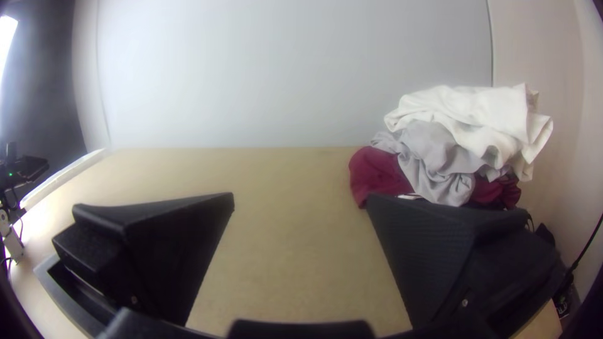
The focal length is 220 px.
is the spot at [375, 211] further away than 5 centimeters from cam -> Yes
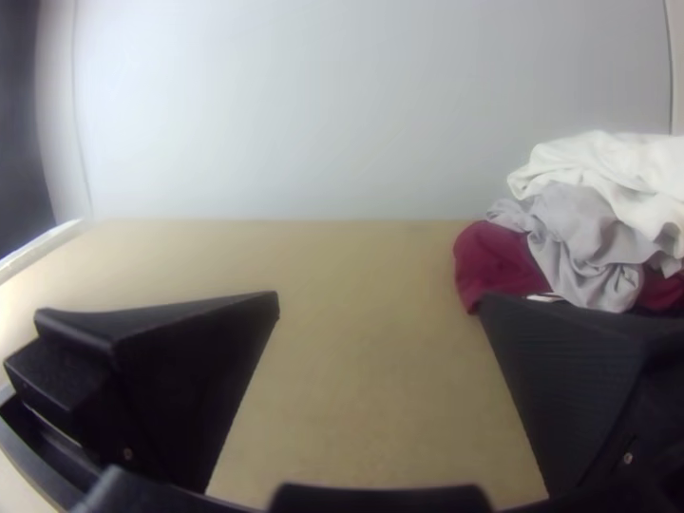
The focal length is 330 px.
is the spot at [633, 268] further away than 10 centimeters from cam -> Yes
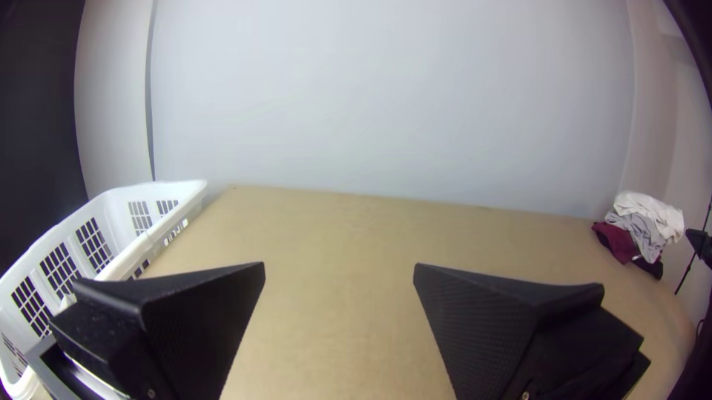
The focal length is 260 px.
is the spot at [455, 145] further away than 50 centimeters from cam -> Yes
